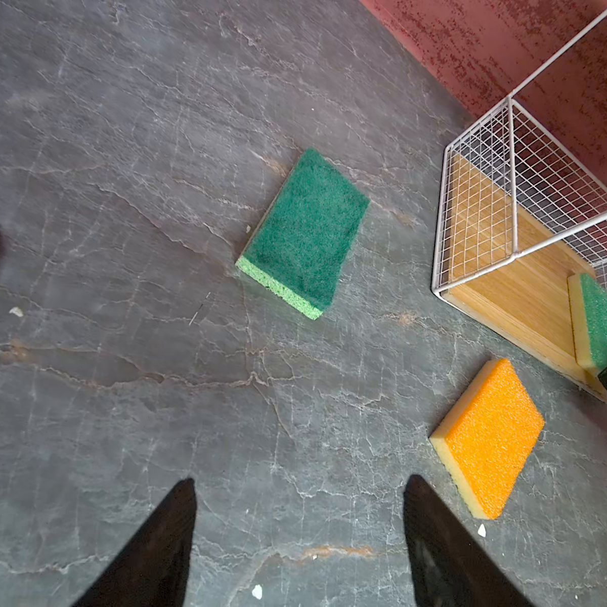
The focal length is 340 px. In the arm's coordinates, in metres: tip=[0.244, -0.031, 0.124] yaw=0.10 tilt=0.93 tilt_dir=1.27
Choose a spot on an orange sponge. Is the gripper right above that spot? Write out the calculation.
Orange sponge: at (488, 436)
Going straight down, the gripper lands at: (199, 470)
Error right in the image ~ 0.227 m
Error up in the image ~ 0.016 m
Image right, in the arm's axes = (cos(yaw), sin(yaw)) = (cos(0.10), sin(0.10)) = (0.995, 0.100)
Image up, in the arm's axes = (-sin(yaw), cos(yaw)) = (-0.100, 0.995)
Move = error right * image right + error up * image up = 0.227 * (0.995, 0.100) + 0.016 * (-0.100, 0.995) = (0.224, 0.039) m
Target = tip + move = (0.244, -0.031) + (0.224, 0.039) = (0.468, 0.008) m
Length of the move = sqrt(0.224**2 + 0.039**2) = 0.227 m
Lined up (within 0.02 m)? 0.227 >= 0.02, so no
